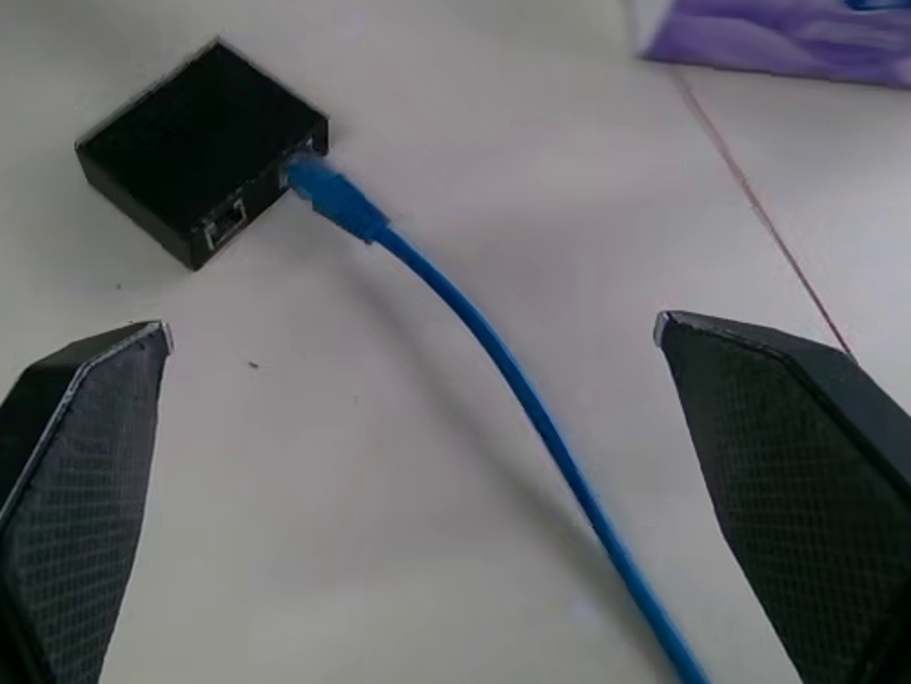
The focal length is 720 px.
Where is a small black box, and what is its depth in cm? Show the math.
Pixel: (193, 153)
Edge pixels: (129, 216), (273, 81)
Span in pixels = √((273 - 129)² + (216 - 81)²) = 197 px
Actual span ≈ 5.6 cm
Depth = focal length · actual span / span in pixels = 720 · 5.6 / 197 = 20.5 cm
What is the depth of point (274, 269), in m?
0.198
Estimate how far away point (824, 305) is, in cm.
19.9
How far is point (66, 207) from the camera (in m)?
0.204
